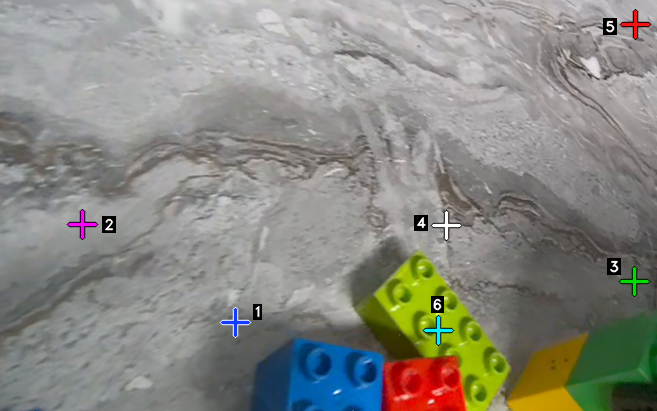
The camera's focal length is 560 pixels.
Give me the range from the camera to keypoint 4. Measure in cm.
27.4
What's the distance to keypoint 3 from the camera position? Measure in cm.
31.8
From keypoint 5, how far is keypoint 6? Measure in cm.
37.9
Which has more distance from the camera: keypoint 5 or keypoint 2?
keypoint 5
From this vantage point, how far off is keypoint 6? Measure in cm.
22.1
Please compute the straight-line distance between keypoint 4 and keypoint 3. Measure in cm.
14.2
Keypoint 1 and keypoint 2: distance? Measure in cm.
5.9
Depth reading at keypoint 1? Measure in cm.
21.4
